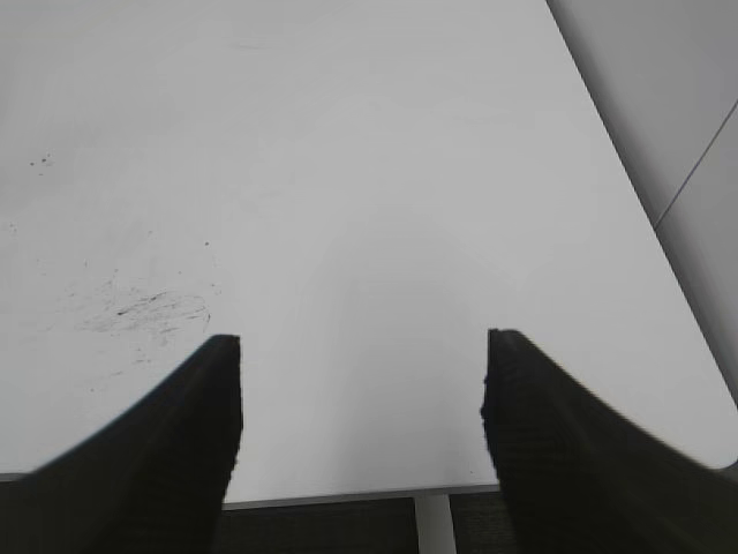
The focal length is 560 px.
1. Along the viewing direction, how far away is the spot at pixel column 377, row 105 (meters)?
Roughly 0.527 meters from the viewpoint.
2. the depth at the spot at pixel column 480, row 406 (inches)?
That's 14.2 inches.
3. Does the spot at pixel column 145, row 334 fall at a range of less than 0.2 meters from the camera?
No.
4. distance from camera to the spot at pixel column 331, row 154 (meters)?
0.490 meters, roughly.
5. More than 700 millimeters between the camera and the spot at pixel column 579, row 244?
No.
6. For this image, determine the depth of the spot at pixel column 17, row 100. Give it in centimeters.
Depth: 52.6 centimeters.
